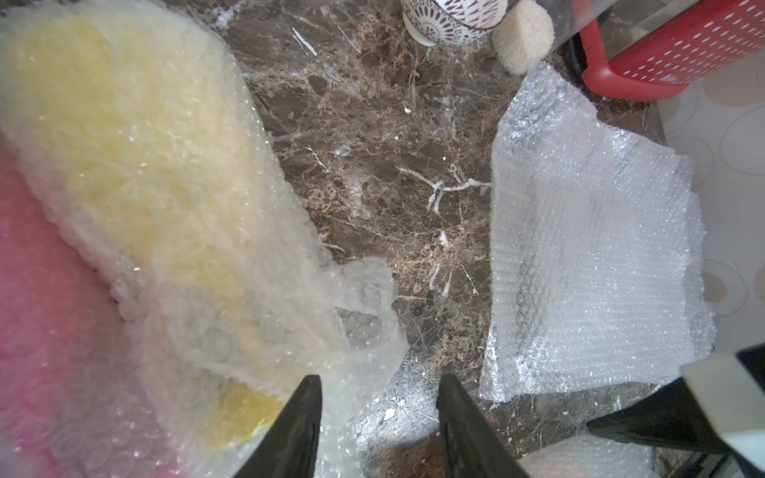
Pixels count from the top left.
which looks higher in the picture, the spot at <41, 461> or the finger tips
the finger tips
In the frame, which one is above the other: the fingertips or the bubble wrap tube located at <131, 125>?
the bubble wrap tube located at <131, 125>
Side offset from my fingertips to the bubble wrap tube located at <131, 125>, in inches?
3.6 to the left
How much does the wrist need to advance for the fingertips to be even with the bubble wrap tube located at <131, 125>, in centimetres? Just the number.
4.4
